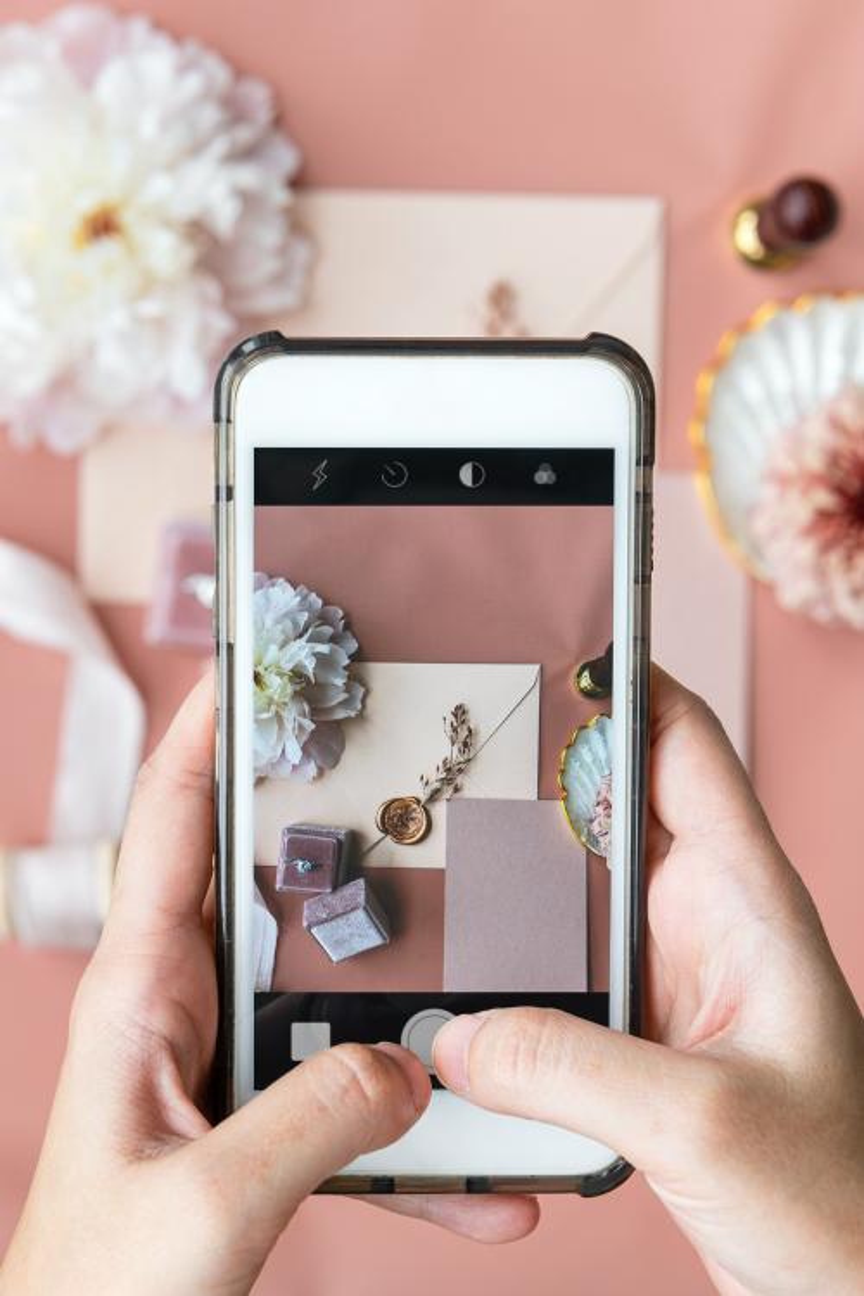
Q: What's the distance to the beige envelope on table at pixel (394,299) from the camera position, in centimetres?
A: It's 49.3 centimetres away.
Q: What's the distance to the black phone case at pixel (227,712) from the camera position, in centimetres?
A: It's 34.6 centimetres away.
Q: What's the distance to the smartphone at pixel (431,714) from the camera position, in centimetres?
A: It's 34.6 centimetres away.
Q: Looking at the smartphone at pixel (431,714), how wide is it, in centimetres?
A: About 7.5 centimetres.
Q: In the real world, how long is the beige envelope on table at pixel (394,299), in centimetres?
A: around 16.9 centimetres
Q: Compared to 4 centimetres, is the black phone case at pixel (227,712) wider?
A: yes
